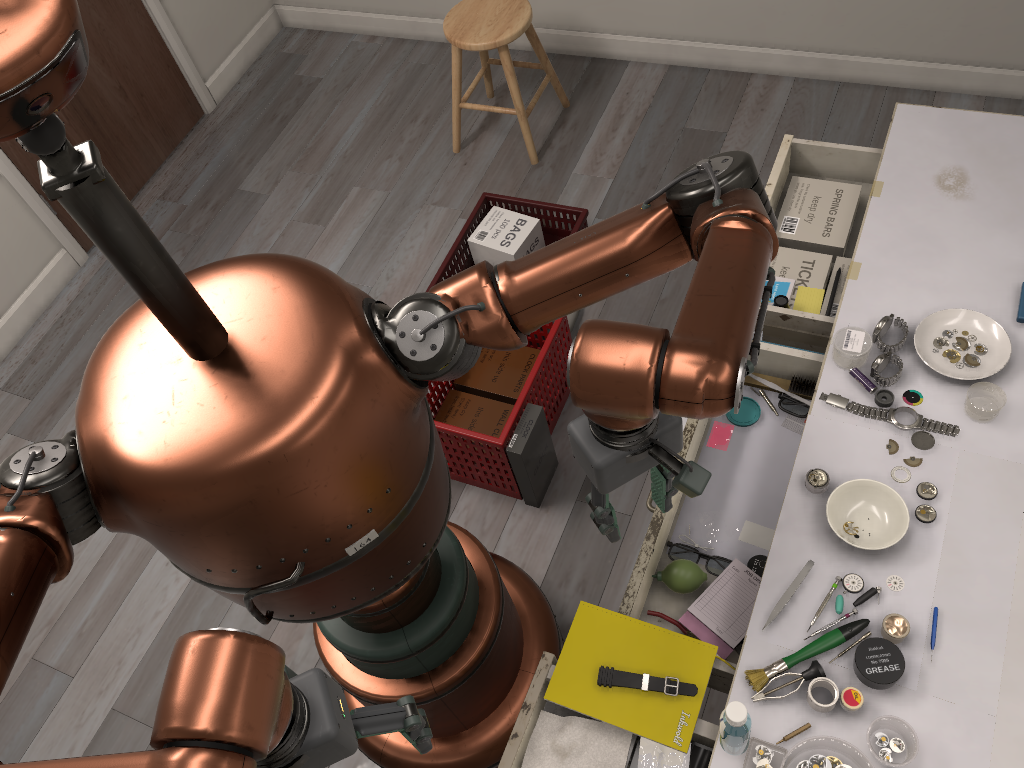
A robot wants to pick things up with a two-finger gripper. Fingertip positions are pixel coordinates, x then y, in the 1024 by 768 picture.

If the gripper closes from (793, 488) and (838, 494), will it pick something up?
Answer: No

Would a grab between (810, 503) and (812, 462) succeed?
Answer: Yes

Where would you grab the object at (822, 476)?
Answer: [[794, 486], [838, 481]]

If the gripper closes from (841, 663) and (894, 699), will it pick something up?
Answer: Yes

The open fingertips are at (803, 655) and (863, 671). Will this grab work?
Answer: No

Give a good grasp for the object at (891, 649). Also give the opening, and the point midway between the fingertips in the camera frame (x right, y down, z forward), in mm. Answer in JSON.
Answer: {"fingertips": [[846, 650], [908, 683]], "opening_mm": 79, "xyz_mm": [462, 358, 1127]}

